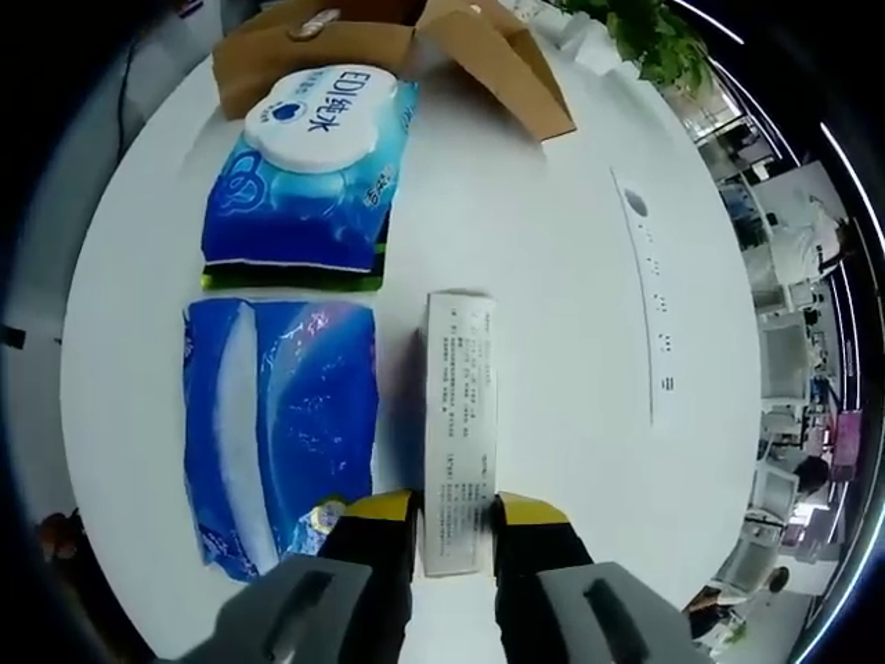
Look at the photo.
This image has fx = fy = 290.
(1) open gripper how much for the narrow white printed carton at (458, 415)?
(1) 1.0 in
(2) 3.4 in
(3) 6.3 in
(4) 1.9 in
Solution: 1
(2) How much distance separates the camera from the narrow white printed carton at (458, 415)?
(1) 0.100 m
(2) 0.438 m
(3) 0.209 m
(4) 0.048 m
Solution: 1
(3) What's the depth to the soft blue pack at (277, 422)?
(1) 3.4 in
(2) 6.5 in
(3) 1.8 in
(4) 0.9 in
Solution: 1
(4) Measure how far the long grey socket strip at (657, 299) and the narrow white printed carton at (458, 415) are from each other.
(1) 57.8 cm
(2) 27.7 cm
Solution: 2
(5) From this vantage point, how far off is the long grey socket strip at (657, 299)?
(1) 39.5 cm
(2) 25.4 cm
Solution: 2
